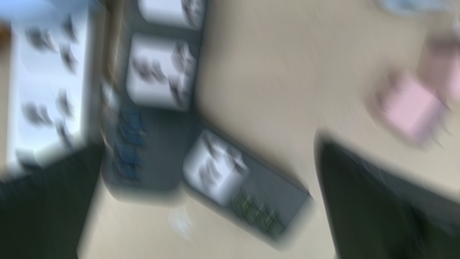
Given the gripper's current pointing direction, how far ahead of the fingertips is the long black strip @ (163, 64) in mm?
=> 70
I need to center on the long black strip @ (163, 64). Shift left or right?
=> left
